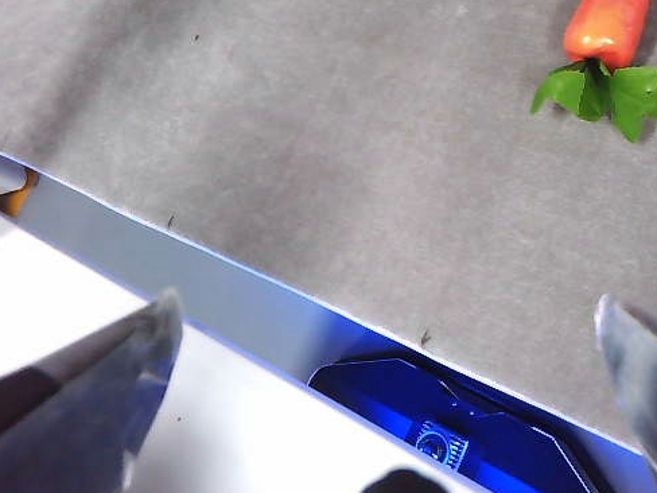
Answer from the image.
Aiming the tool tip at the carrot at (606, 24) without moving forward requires 11.9 centimeters right and 3.8 centimeters up.
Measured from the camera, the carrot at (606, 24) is 33.9 centimeters away.
